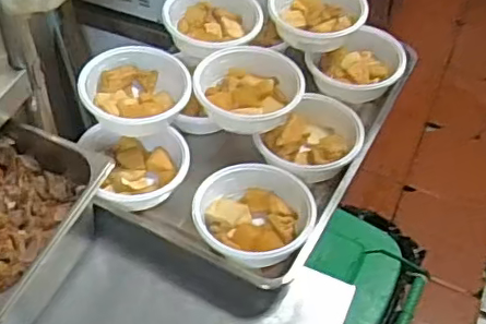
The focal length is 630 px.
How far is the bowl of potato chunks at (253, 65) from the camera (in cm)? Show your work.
Edges: (192, 88), (306, 88)
Physical size: about 18.1 cm
Size in pixels = 306 - 192 = 114 px
Depth = focal length * physical size / size in pixels = 630 * 18.1 / 114 = 100.0 cm
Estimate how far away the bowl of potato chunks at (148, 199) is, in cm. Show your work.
Edges: (78, 144), (187, 144)
Physical size: about 16.8 cm
Size in pixels = 187 - 78 = 109 px
Depth = focal length * physical size / size in pixels = 630 * 16.8 / 109 = 97.1 cm
